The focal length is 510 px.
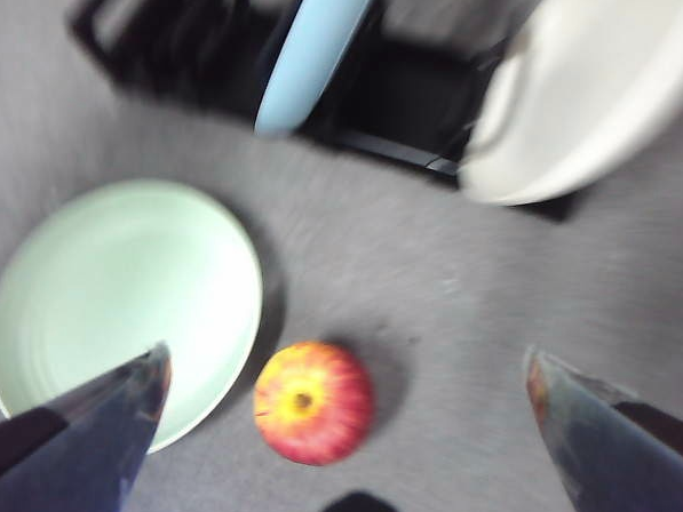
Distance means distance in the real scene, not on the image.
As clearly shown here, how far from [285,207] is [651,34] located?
25.6cm

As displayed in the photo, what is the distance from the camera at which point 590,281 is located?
344 mm

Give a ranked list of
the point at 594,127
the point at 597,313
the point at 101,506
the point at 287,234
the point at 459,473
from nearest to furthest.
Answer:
the point at 101,506 → the point at 594,127 → the point at 459,473 → the point at 597,313 → the point at 287,234

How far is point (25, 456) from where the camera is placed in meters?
0.079

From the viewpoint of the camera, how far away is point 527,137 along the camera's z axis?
1.133ft

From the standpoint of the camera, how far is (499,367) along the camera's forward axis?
33.4 cm

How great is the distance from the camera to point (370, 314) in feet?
1.179

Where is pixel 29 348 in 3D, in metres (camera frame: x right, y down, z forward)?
(-0.223, 0.066, 0.374)

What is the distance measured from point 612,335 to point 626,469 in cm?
26.7

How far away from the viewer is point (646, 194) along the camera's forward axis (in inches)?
14.16

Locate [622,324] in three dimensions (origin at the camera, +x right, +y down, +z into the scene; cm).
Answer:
(18.2, 4.4, 33.1)

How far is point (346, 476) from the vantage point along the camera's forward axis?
32.5cm

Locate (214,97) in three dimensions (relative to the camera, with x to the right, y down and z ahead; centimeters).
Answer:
(-10.4, -13.0, 42.6)

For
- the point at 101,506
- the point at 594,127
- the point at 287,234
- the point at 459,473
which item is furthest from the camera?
the point at 287,234

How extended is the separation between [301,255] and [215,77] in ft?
0.591

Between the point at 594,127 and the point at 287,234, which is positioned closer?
the point at 594,127

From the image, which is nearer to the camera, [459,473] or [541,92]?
[459,473]

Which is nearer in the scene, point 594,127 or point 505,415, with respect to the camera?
point 594,127

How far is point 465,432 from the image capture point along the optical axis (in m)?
0.323

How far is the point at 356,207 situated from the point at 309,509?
8.25 inches

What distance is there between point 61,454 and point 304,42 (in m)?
0.229

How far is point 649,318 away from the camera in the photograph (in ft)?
1.082
